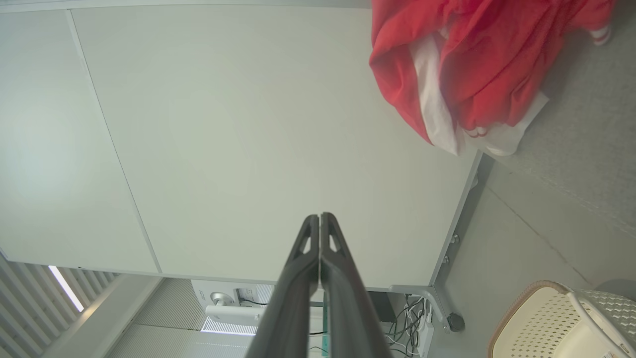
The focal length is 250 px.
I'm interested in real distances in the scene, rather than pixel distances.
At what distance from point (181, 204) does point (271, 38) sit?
2.001 ft

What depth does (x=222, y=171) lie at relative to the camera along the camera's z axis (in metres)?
0.793

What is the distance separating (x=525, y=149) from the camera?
0.701ft

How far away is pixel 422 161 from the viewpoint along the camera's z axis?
0.768 meters

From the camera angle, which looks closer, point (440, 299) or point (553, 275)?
point (553, 275)

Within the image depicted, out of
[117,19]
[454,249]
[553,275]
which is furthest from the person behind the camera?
[454,249]

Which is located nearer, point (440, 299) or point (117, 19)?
point (117, 19)

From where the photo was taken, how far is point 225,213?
862mm

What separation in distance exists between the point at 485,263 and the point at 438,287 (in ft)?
1.057

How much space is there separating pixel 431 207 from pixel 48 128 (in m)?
1.258

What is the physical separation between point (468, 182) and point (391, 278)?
470 millimetres

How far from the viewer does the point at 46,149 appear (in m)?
0.765

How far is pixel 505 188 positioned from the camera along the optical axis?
2.207 ft

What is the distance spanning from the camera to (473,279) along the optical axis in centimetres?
80.8

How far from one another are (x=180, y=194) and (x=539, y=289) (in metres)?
0.952

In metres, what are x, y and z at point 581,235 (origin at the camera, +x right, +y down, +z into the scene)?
(0.518, 0.107, 0.455)

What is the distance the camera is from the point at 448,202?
830 mm

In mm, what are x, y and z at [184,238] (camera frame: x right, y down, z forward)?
(-488, 217, 914)

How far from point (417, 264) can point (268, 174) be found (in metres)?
0.665

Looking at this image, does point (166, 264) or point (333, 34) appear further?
point (166, 264)

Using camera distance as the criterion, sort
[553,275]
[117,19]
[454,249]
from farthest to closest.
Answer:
[454,249], [117,19], [553,275]

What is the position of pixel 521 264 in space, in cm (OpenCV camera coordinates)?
(52.1, 21.2, 60.7)

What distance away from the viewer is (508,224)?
65.8cm
